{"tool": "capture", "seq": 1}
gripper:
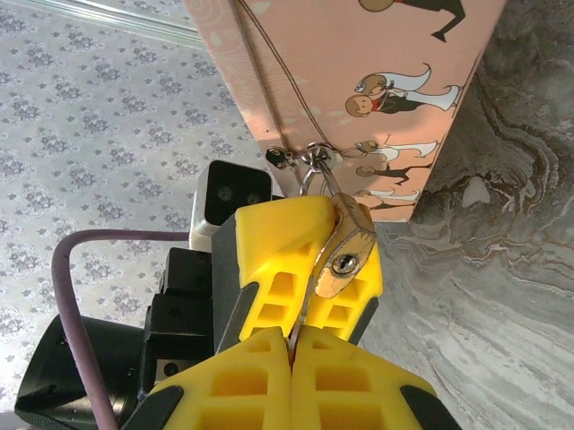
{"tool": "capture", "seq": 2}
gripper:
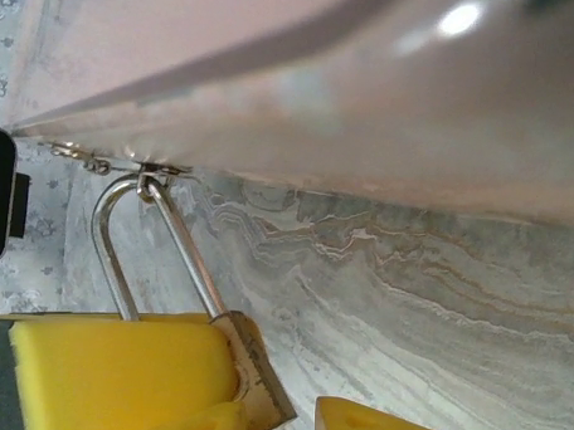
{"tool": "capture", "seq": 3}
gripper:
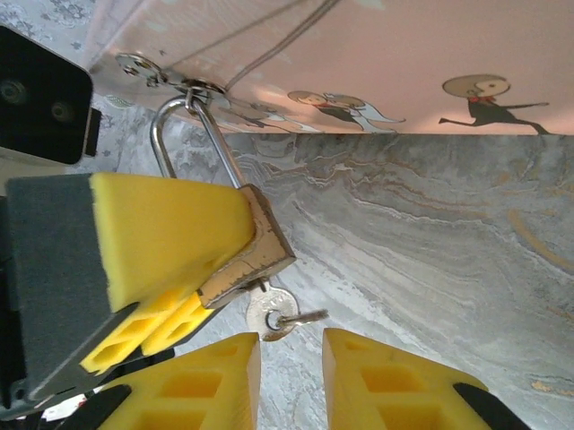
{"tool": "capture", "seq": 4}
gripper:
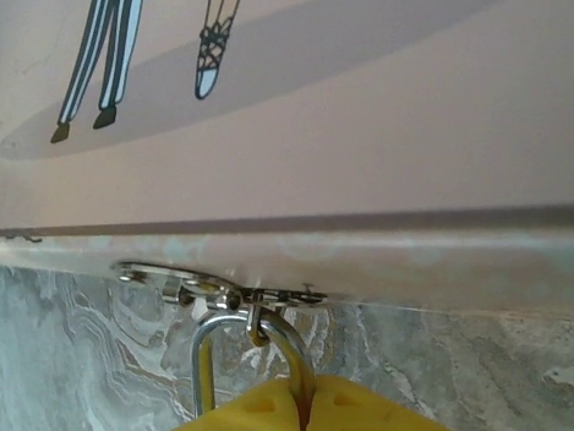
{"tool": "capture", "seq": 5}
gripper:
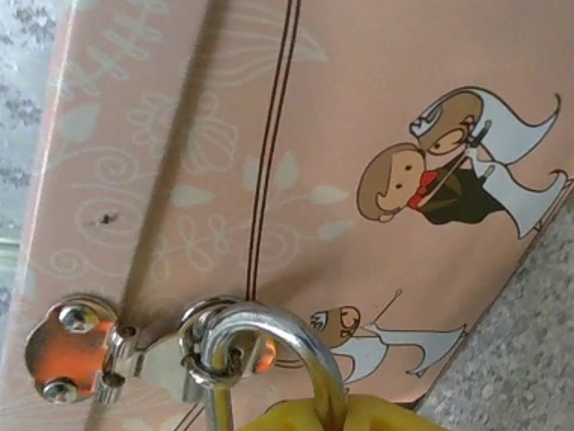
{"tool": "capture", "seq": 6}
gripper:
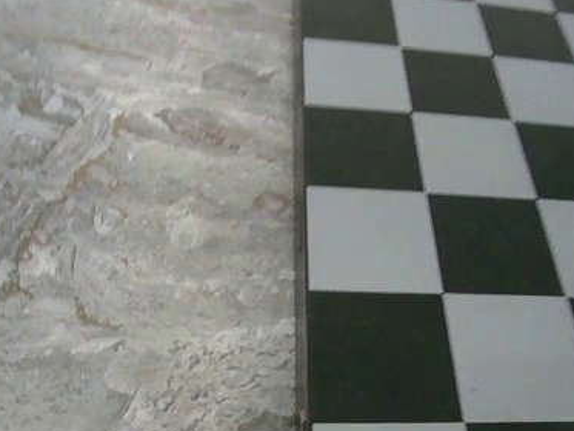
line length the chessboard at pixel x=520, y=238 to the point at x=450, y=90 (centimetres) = 7.3
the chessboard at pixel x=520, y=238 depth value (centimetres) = 19.0
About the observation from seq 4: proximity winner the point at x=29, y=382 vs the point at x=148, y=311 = point at x=148, y=311
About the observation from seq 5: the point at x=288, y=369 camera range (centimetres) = 11.0
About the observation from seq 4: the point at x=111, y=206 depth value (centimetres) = 6.3
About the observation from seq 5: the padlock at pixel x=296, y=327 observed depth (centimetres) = 8.5
